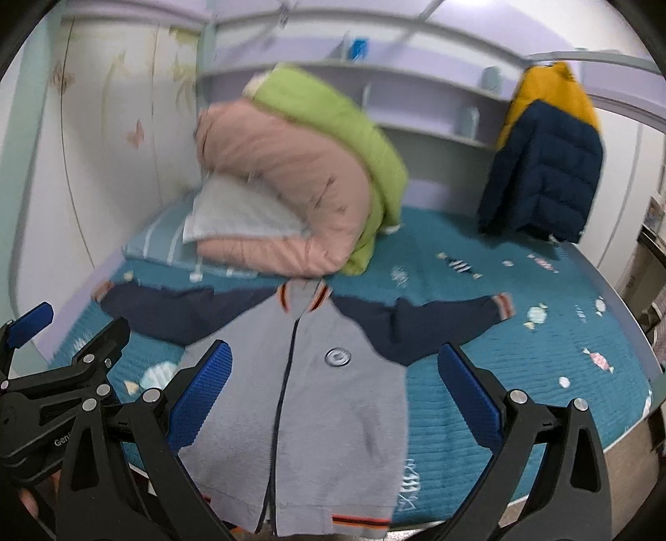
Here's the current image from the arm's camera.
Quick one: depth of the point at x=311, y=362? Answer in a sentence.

I'd say 471 millimetres.

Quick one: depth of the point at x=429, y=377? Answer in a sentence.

I'd say 455 millimetres.

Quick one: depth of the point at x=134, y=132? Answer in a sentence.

I'd say 555 millimetres.

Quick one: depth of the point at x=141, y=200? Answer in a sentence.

I'd say 687 millimetres.

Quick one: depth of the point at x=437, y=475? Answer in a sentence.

I'd say 291 millimetres.

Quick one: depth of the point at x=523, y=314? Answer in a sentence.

I'd say 601 millimetres.

